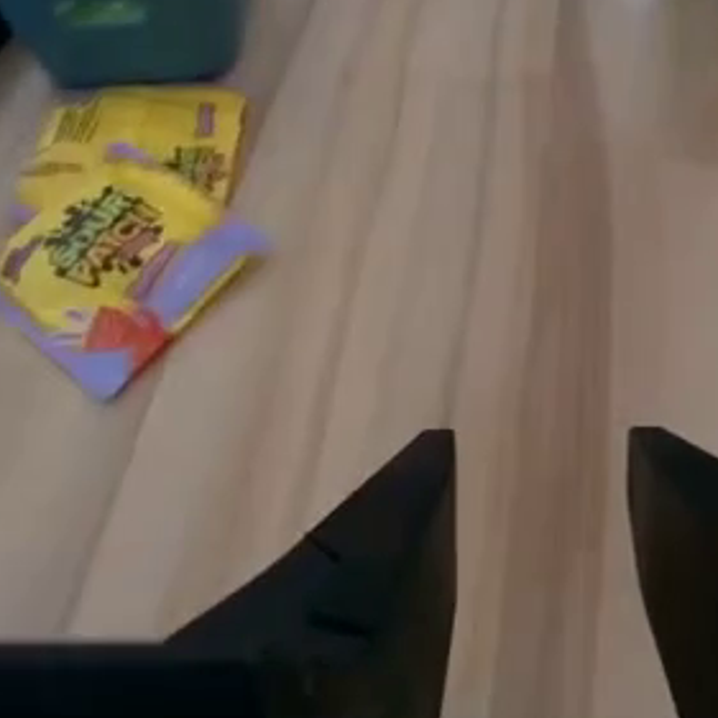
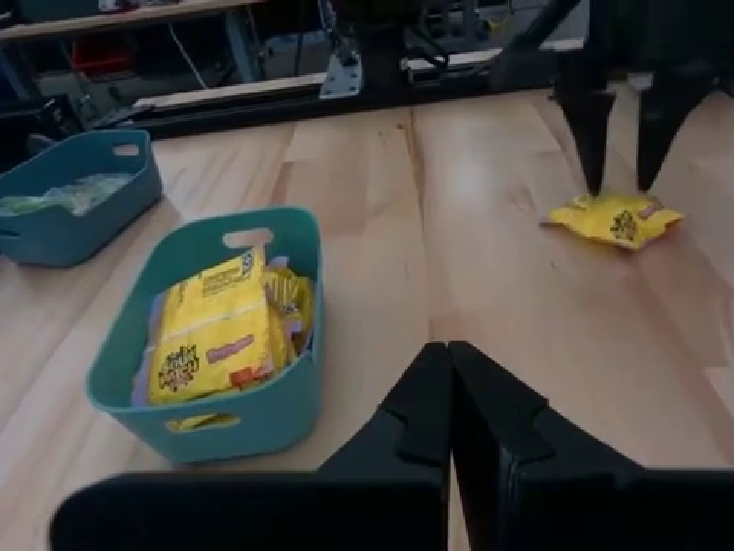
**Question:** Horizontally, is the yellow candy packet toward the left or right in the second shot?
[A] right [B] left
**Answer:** A

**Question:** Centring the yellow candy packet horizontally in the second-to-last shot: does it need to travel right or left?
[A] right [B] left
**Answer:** A

